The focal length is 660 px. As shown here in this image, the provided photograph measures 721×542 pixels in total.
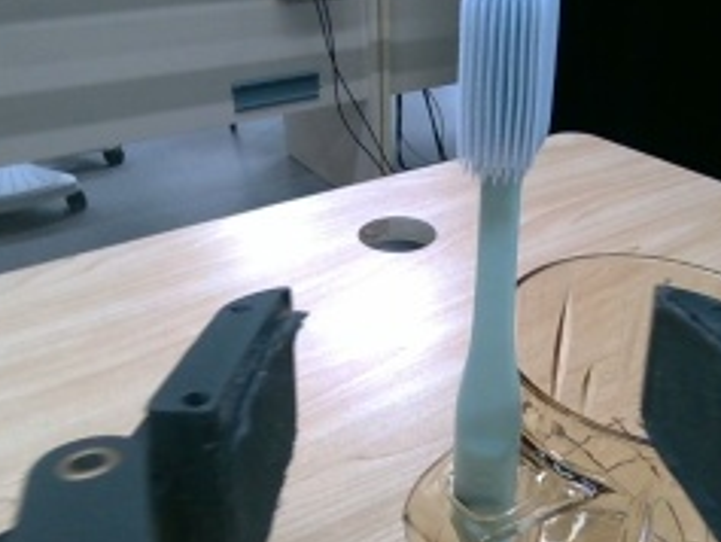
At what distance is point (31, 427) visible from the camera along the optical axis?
28.0cm

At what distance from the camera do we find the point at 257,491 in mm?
80

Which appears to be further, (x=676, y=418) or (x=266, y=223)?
(x=266, y=223)

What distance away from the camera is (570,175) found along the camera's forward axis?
19.81 inches

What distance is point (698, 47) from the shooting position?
4.245 feet

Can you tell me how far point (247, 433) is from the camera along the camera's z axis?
75mm

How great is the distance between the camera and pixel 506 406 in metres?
0.115

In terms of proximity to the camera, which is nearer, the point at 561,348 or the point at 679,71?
the point at 561,348

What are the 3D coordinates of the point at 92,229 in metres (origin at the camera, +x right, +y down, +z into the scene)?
(-0.725, -0.110, 1.850)

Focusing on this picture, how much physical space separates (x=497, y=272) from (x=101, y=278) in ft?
1.081

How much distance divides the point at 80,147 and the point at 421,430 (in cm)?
135.6

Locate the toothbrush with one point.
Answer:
(497, 239)

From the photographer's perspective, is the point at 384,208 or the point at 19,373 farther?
the point at 384,208

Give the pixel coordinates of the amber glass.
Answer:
(670, 540)

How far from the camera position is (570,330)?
0.193 m

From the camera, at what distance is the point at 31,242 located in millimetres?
1803

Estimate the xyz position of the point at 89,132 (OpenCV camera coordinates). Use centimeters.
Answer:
(-56.4, -28.8, 142.9)

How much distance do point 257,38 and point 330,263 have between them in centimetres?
124.3

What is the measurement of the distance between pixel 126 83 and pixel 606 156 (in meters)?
1.158
